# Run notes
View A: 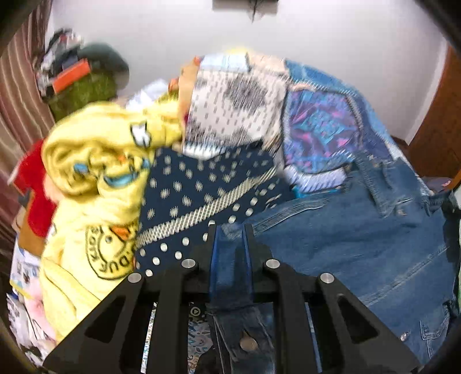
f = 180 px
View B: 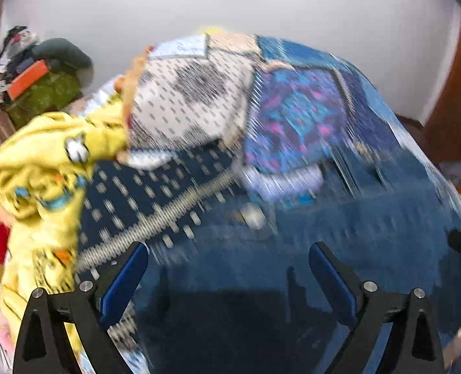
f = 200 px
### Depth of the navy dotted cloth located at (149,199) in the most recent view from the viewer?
It's 0.232m away.

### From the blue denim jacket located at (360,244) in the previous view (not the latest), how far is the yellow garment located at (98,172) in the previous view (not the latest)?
Straight line: 0.368m.

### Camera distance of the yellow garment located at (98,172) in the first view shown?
0.204m, roughly.

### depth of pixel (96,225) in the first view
Close to 0.190m.

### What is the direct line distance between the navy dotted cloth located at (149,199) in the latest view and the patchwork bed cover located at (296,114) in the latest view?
Roughly 0.281m in a straight line.

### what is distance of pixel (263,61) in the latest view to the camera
Looks like 0.395m.

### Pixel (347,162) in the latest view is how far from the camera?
Pixel (347,162) in the latest view sits about 0.196m away.

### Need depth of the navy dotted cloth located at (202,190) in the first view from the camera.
Roughly 0.239m from the viewpoint.

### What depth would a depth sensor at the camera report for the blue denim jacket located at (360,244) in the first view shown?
The camera is 0.168m from the blue denim jacket located at (360,244) in the first view shown.

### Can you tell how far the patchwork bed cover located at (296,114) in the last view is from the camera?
0.332m from the camera.

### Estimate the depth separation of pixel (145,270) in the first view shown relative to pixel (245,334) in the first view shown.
Roughly 0.039m farther from the camera.

